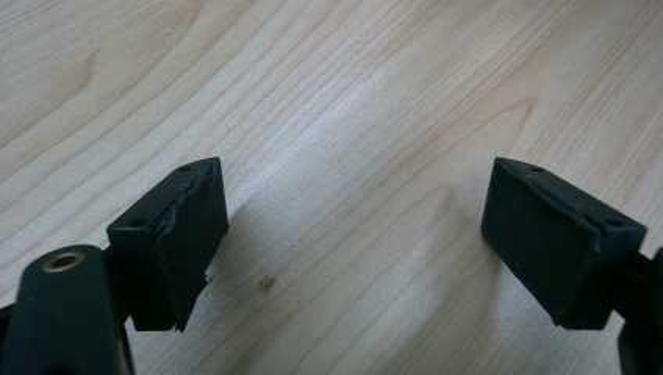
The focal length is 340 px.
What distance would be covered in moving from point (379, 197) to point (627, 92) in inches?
4.10

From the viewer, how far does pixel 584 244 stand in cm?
6.3

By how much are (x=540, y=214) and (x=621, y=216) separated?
0.01 meters

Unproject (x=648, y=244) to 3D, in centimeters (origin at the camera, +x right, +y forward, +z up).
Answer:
(9.5, 10.1, -1.7)

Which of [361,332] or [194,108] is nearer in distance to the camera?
[361,332]

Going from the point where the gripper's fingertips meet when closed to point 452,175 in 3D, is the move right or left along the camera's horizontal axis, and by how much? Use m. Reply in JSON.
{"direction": "right", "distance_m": 0.029}

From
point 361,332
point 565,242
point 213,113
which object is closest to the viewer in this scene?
point 565,242

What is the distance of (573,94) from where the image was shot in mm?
124

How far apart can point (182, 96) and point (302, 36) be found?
0.05m

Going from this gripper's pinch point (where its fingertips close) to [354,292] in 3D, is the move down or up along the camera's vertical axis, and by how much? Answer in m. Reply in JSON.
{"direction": "down", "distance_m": 0.023}

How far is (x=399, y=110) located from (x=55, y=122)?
12.0 cm

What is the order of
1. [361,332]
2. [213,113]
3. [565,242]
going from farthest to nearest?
[213,113] → [361,332] → [565,242]

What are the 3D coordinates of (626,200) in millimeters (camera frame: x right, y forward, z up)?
(94, 107, -4)

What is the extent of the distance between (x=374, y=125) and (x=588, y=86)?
0.08 m

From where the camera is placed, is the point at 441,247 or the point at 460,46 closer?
the point at 441,247

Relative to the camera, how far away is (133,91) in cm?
12.2

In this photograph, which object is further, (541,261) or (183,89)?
(183,89)

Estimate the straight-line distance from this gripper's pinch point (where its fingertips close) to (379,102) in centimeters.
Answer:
3.8

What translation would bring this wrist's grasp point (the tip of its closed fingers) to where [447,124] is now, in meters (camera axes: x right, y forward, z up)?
(0.030, 0.005, 0.029)

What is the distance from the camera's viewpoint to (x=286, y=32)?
0.442 ft

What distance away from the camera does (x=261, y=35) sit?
134 millimetres

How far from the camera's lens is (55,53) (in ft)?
0.42

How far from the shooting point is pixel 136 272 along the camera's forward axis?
5.7 cm

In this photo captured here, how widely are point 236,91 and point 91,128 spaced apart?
0.05m

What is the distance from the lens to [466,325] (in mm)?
91

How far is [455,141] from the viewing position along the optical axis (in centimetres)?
11.5

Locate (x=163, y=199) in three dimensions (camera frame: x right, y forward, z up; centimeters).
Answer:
(-3.3, 6.6, -0.2)
